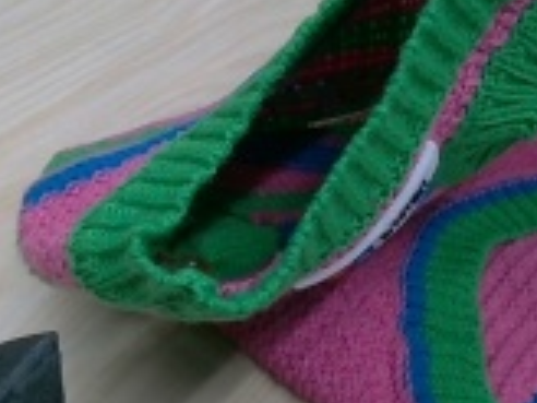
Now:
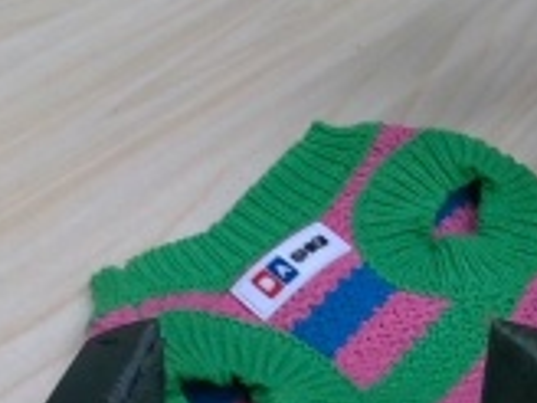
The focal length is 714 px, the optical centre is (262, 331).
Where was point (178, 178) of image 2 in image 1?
out of view
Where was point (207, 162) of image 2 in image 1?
out of view
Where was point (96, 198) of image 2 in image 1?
out of view
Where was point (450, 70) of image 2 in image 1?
out of view
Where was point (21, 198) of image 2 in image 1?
out of view
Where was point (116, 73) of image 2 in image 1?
out of view
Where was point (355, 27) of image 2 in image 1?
out of view
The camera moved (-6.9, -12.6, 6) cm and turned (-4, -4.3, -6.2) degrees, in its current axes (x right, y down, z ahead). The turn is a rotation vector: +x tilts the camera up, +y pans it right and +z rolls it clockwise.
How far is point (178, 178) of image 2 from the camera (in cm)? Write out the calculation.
Same point in image 1: out of view, so can't triangulate
Depth ~ 23.9 cm
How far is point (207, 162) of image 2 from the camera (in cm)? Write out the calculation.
Same point in image 1: out of view, so can't triangulate
Depth ~ 24.4 cm
